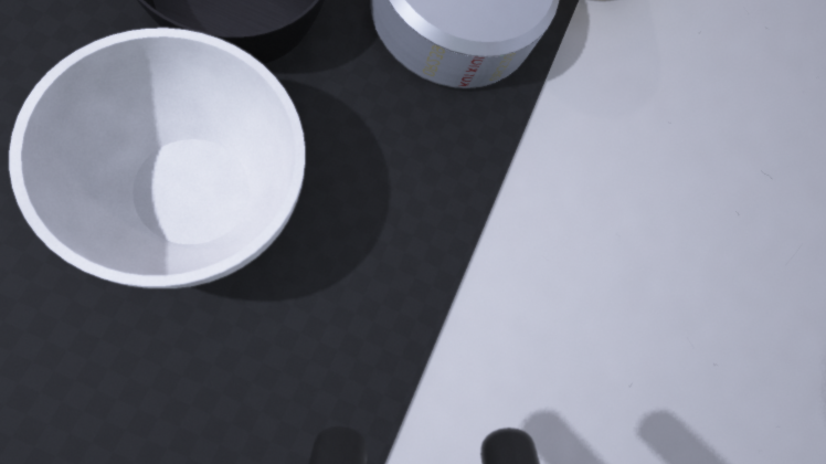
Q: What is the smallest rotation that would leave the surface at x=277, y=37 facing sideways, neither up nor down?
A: Approx. 8 degrees
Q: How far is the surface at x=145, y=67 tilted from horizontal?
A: Approx. 76 degrees
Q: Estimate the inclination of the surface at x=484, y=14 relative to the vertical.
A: Approx. 90 degrees
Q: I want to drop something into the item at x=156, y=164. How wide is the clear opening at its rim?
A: Approx. 8.6 cm
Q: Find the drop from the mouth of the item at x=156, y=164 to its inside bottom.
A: Approx. 4.2 cm
